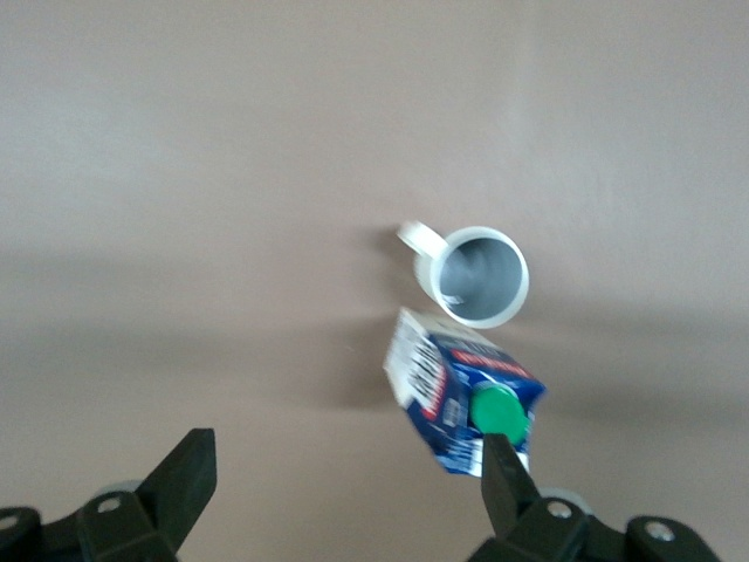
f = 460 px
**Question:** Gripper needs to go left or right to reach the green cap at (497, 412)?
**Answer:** right

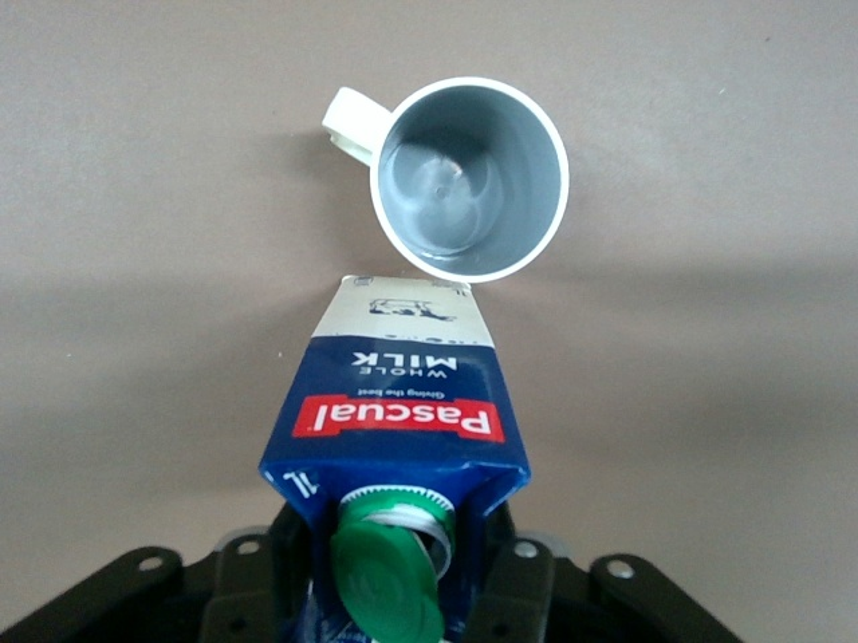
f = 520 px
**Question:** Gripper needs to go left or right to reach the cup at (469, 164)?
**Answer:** right

